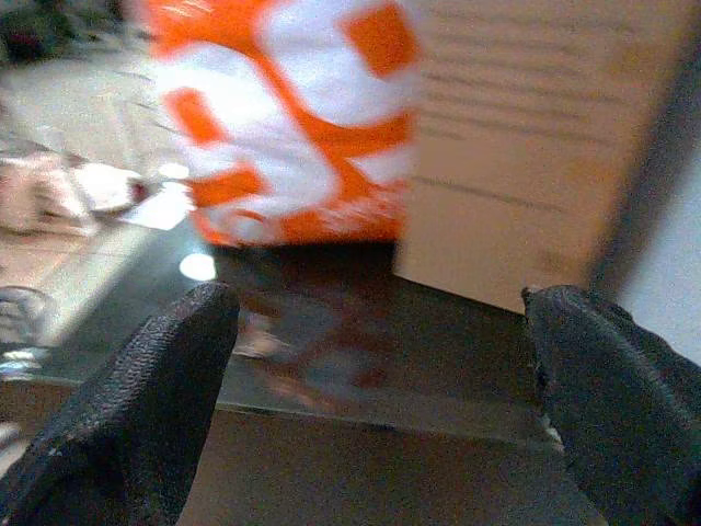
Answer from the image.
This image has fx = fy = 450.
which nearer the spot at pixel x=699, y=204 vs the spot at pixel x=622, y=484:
The spot at pixel x=622, y=484
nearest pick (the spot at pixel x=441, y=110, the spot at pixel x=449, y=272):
The spot at pixel x=441, y=110
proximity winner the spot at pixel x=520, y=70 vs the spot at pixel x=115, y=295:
The spot at pixel x=520, y=70
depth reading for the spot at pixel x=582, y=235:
368 millimetres
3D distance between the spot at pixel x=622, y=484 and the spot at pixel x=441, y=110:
331 millimetres
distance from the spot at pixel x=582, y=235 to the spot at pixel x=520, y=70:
145 millimetres
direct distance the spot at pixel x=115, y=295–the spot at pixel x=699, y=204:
539 millimetres
